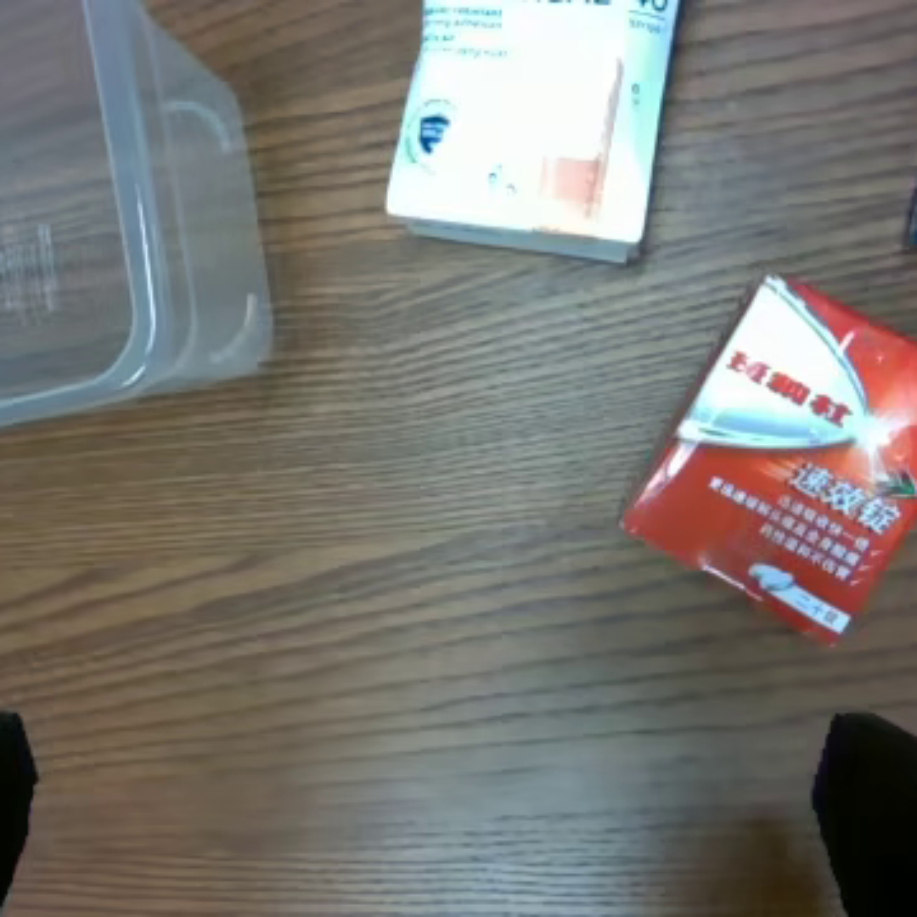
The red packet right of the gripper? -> yes
